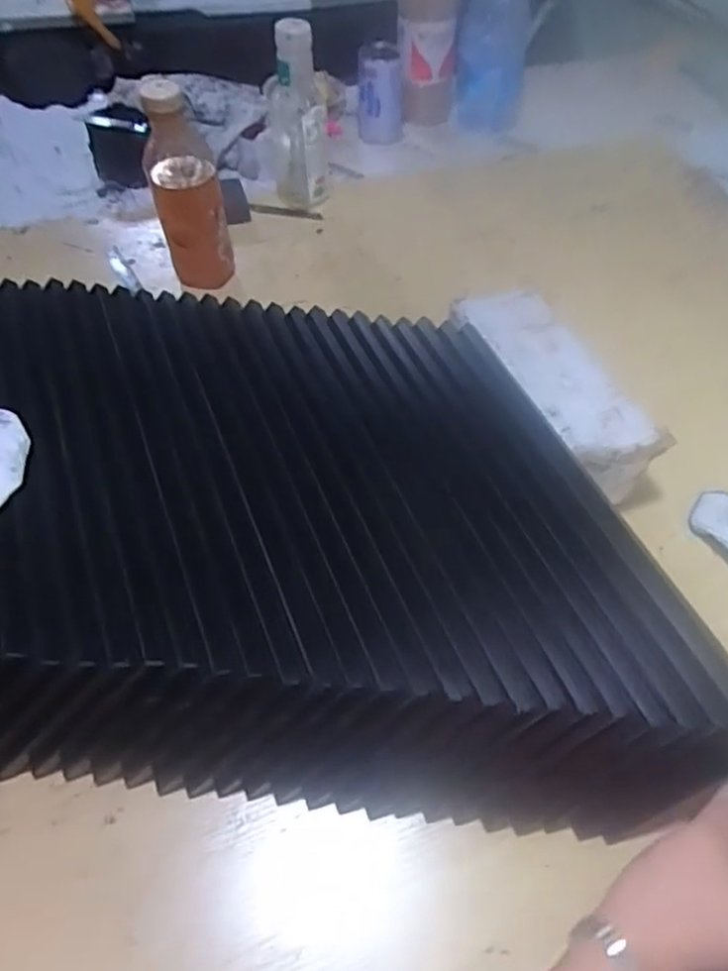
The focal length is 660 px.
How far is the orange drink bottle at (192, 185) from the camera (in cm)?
73.3
